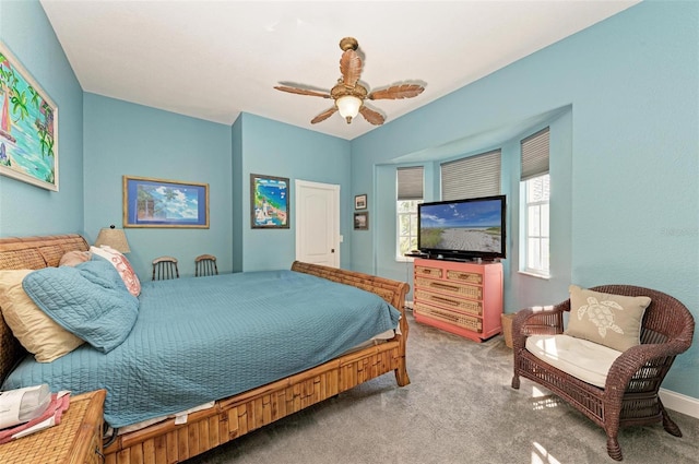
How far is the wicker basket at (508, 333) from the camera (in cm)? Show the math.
Opposite edges: (511, 313), (508, 348)
Actual size ≈ 37.1 cm
Size in pixels = √((511 - 508)² + (348 - 313)²) = 35 px
Focal length ≈ 280 px
Depth = focal length · actual size / size in pixels = 280 · 37.1 / 35 = 296.8 cm
